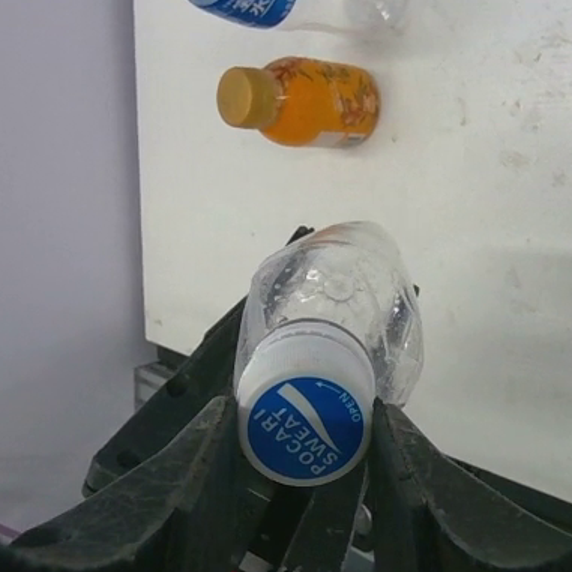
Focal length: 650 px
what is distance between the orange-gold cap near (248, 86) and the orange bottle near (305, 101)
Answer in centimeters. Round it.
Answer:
4 cm.
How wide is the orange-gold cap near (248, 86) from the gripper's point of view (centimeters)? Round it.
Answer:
4 cm.
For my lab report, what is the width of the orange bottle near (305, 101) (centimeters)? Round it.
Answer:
6 cm.
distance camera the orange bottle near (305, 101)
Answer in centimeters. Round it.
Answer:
45 cm.
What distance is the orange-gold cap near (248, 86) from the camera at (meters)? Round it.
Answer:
0.43 m.
